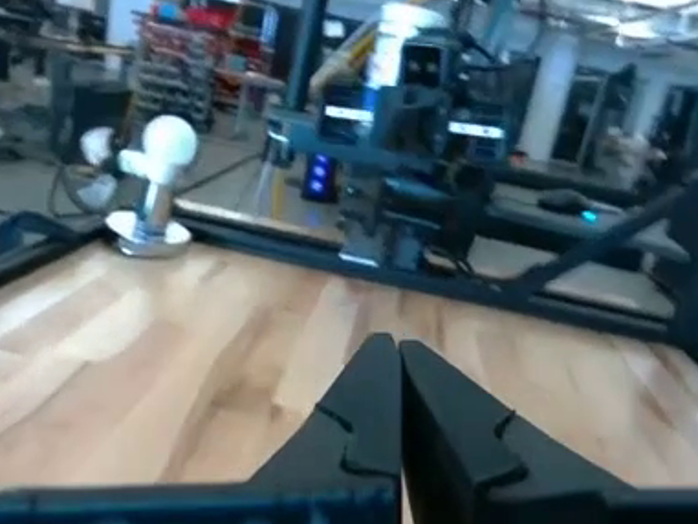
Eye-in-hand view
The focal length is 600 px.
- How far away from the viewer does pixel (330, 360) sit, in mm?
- 503 millimeters.
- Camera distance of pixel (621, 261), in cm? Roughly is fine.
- 88 centimeters.
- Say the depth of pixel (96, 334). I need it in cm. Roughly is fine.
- 46 centimeters.
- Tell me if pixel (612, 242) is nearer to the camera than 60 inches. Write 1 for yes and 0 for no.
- 1
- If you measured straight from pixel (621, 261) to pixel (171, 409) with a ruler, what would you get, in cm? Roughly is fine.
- 72 centimeters.
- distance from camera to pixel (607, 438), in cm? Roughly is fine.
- 47 centimeters.
